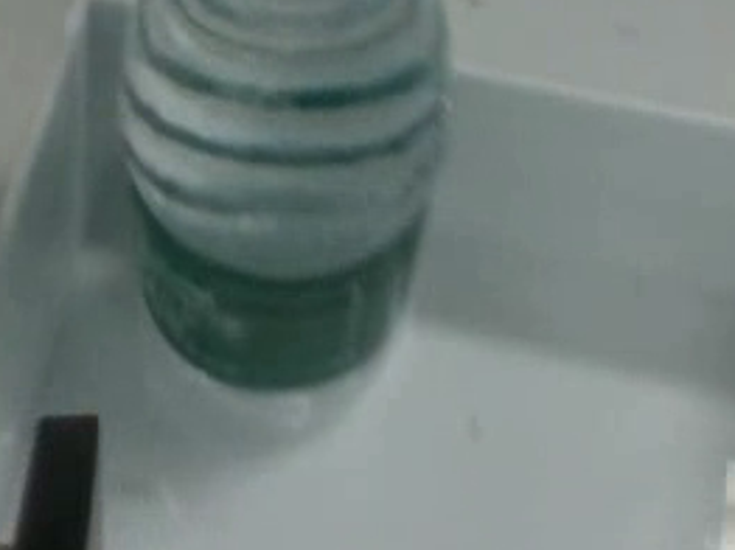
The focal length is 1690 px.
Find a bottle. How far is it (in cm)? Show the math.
Position in the image: (290, 43)
Opposite edges: (124, 72), (447, 72)
Size in pixels = 447 - 124 = 323 px
Actual size ≈ 5.6 cm
Distance from the camera = focal length × actual size / size in pixels = 1690 × 5.6 / 323 = 29.3 cm
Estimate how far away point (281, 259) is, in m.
0.322
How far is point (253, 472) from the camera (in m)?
0.389
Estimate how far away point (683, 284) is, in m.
0.405
